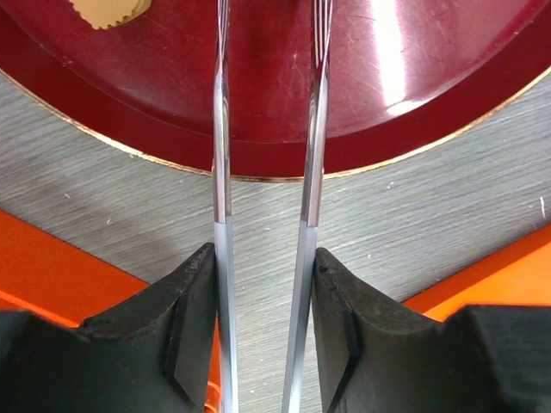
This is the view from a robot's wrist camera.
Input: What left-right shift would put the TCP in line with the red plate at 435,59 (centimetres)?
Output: It's 7.9 cm right.
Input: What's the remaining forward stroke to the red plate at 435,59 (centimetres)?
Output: Approx. 7.9 cm.
